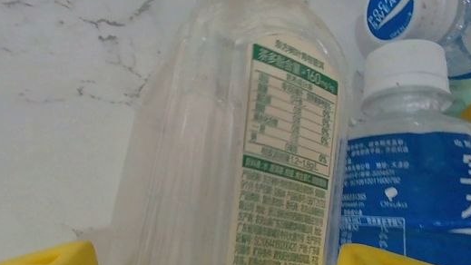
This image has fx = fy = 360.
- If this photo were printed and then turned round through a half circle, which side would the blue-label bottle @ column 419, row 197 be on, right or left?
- left
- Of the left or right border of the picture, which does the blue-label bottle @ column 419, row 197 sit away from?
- left
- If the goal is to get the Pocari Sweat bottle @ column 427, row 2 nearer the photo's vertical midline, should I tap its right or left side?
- right
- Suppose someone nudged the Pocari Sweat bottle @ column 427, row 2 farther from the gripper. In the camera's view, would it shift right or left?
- right
